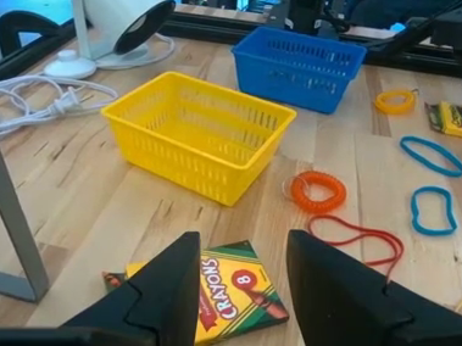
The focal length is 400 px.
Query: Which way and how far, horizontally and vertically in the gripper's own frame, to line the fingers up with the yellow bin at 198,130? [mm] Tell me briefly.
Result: Move 27 mm left and 44 mm down.
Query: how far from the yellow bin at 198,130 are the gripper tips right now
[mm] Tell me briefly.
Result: 337 mm from the fingertips.
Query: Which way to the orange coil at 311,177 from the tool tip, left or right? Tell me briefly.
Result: The answer is right.
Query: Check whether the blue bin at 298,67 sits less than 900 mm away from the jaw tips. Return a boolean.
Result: true
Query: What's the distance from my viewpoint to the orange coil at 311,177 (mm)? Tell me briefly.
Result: Close to 387 mm.
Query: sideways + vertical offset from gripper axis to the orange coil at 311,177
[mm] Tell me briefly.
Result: Move 86 mm right and 75 mm down.
